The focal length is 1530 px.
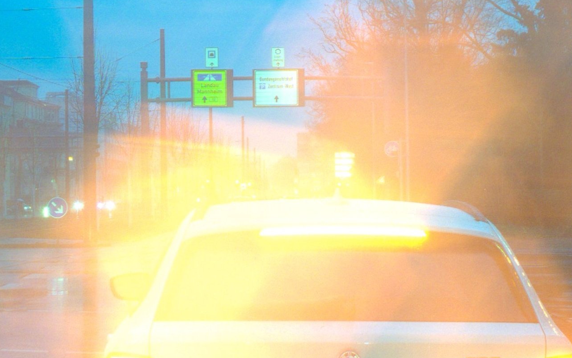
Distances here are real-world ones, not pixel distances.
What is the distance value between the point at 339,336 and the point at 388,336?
6.0 inches

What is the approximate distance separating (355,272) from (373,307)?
0.41 ft

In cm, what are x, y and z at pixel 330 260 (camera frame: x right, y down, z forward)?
(14, 26, 491)

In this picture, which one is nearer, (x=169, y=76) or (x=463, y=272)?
(x=463, y=272)

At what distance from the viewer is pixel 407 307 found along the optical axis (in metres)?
4.88

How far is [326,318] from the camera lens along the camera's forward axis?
4.88 metres

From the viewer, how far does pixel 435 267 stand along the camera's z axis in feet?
16.0

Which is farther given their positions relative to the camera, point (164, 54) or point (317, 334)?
point (164, 54)

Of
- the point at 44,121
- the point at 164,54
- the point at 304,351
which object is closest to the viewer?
the point at 304,351

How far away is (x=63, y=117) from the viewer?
44781 mm

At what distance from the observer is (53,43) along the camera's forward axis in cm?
4471

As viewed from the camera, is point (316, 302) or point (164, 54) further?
point (164, 54)

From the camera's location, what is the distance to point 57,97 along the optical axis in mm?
44774

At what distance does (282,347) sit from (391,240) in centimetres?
57

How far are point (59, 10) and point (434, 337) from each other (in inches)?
1614

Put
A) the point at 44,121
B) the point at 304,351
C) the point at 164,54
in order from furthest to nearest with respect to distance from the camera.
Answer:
the point at 164,54 → the point at 44,121 → the point at 304,351

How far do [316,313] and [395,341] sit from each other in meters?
0.27

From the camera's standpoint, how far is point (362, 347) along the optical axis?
16.0 feet

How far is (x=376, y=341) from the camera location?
16.0 feet

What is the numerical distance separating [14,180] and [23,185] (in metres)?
4.33

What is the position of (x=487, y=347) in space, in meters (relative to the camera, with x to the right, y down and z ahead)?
(0.64, 0.53, 4.87)

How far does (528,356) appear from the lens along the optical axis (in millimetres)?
4864

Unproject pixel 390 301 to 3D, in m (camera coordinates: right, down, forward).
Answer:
(0.34, 0.39, 4.92)
